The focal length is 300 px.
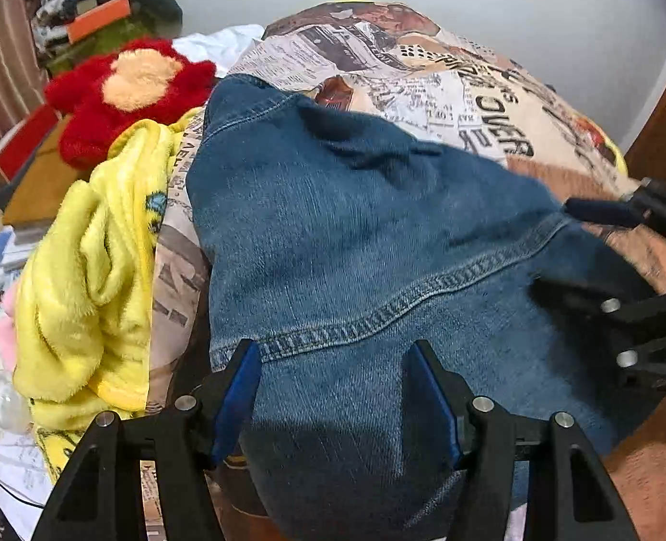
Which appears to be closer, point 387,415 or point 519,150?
point 387,415

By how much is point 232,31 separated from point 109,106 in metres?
0.600

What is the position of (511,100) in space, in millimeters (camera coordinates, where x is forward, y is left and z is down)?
(295, -239, -229)

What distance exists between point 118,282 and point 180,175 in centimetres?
9.3

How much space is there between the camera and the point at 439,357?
115 mm

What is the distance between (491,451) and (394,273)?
9.5 centimetres

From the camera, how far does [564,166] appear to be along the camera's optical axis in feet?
0.816

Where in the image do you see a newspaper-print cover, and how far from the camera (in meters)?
[478,102], 0.296 meters

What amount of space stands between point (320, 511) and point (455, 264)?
0.426ft

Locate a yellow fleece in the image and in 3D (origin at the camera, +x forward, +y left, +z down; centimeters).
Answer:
(90, 275), at (14.1, 15.5, 0.3)

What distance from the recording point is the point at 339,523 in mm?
86

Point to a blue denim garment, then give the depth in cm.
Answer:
[358, 227], 14.8 cm

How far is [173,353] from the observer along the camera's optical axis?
16.3 centimetres

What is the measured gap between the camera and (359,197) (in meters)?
0.155

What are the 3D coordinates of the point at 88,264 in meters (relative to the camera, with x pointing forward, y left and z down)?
(0.141, 0.157, -0.004)

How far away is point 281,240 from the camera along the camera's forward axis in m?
0.138

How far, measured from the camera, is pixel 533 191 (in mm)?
153

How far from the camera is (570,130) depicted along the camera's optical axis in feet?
1.002

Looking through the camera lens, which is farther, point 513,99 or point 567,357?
point 513,99

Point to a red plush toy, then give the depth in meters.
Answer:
(128,92), 0.285 meters

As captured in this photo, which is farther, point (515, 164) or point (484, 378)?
point (515, 164)
